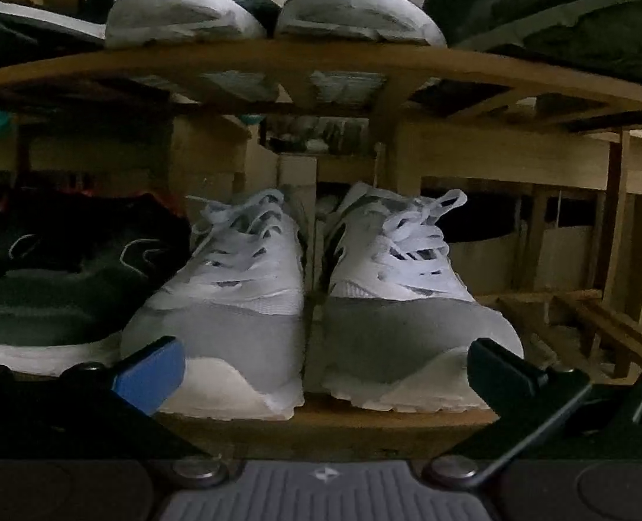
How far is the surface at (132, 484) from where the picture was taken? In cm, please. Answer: Roughly 5.4 cm.
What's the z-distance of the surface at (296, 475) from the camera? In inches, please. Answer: Roughly 2.3 in.
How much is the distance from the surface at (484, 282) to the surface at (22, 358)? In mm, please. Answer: Roughly 929 mm.
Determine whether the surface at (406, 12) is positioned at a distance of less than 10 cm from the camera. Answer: No.
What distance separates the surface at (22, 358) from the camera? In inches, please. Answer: Roughly 7.1 in.
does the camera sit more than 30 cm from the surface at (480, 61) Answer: No.
